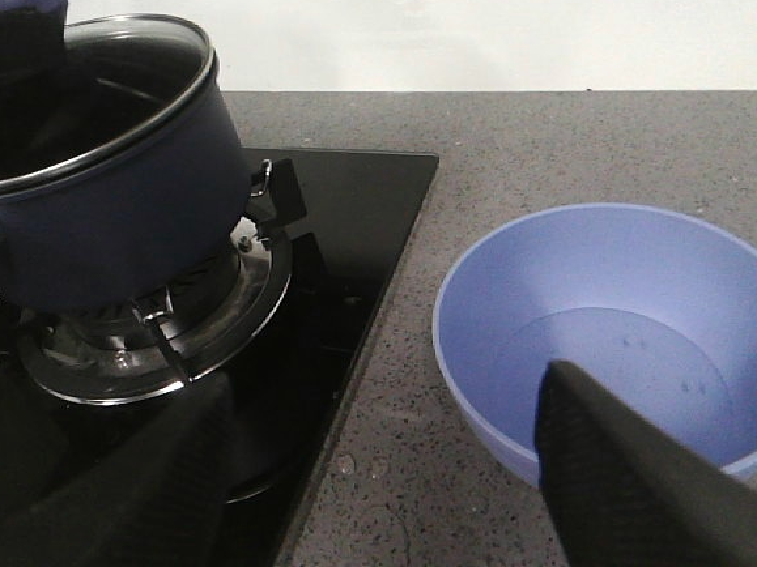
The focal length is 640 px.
Estimate the distance from the fingertips to the bowl seen at x=672, y=311. Answer: Roughly 24.4 centimeters.
